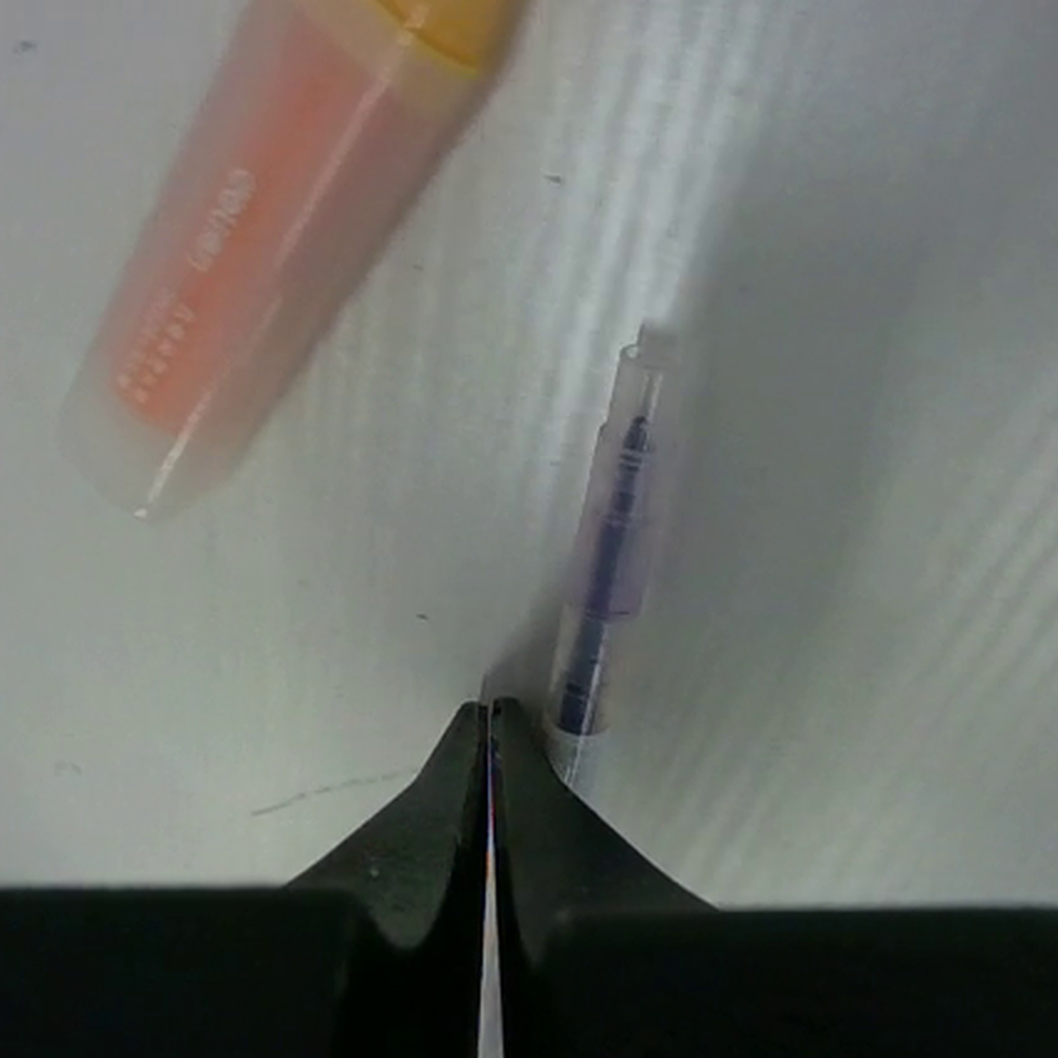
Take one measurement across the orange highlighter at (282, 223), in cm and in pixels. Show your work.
Physical span: about 2.6 cm
Edges: (178, 152), (364, 279)
Span in pixels = sqrt((364 - 178)^2 + (279 - 152)^2) = 225 px
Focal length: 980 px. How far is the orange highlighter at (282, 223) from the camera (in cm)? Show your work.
Depth = focal length * physical span / span in pixels = 980 * 2.6 / 225 = 11.3 cm
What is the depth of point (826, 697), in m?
0.129
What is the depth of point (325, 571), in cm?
14.8
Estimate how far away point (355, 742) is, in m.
0.166
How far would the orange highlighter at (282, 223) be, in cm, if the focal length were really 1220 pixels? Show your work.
Depth = focal length * physical span / span in pixels = 1220 * 2.6 / 225 = 14.1 cm
